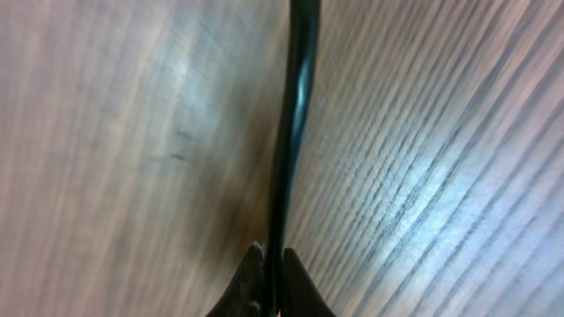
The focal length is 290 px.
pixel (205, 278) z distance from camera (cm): 11.2
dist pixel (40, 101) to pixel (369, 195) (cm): 11.5
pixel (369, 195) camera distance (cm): 9.9
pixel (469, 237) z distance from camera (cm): 10.2
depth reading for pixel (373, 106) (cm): 9.1
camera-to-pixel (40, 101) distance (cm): 9.4
